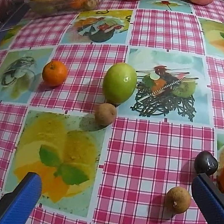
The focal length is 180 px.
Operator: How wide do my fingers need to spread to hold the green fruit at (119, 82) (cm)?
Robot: Roughly 3.8 cm
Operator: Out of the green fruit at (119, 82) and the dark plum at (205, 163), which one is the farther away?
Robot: The green fruit
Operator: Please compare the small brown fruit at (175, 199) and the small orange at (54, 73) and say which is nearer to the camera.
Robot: The small brown fruit
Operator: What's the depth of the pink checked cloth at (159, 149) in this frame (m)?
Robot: Roughly 0.192 m
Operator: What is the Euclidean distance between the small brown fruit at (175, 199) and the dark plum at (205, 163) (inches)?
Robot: Roughly 1.9 in
